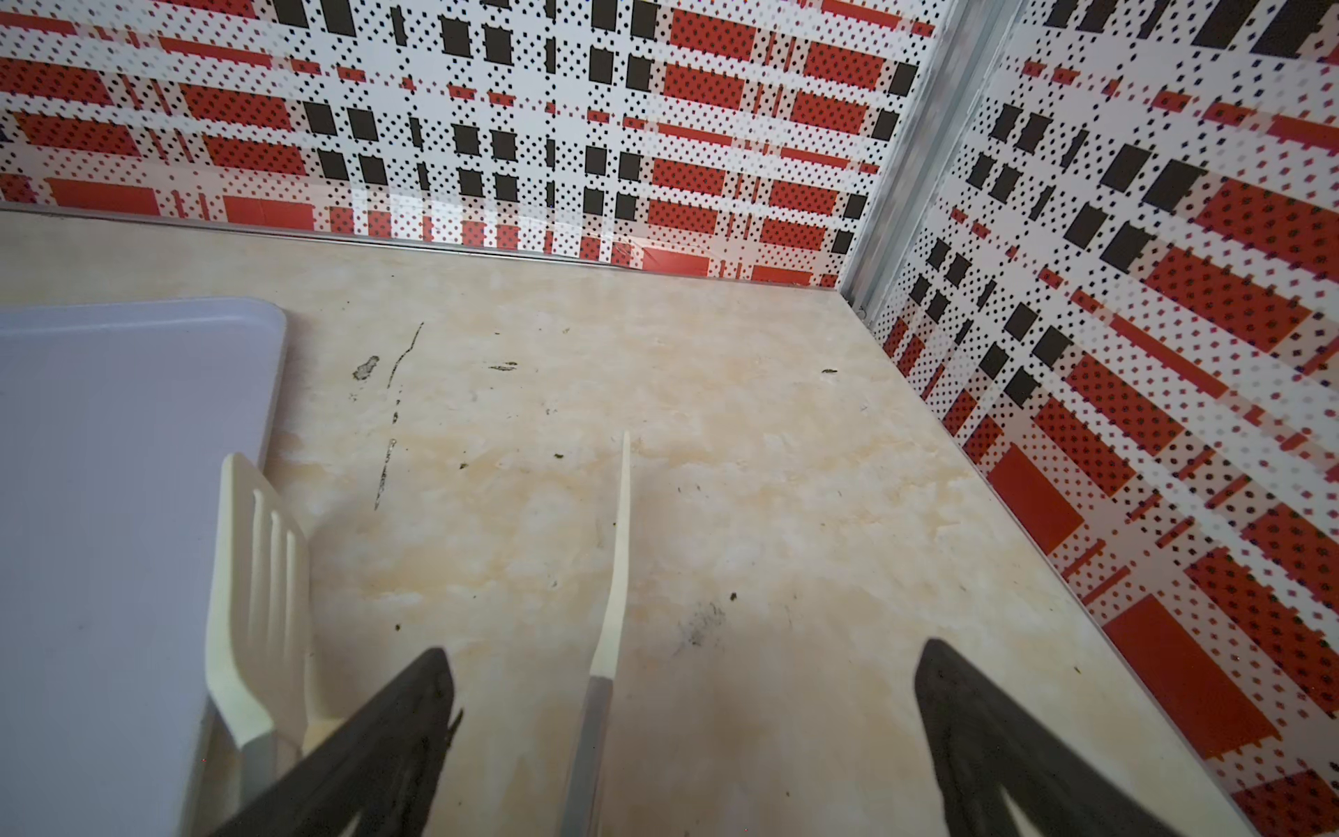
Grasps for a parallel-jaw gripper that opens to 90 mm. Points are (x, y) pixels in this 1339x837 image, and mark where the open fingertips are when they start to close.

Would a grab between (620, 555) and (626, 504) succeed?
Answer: No

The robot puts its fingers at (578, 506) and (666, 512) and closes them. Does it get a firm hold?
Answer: Yes

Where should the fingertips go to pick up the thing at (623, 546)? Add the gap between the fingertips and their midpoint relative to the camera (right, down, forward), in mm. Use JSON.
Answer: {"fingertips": [[594, 525], [651, 531]], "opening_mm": 27, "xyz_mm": [-26, 53, 222]}

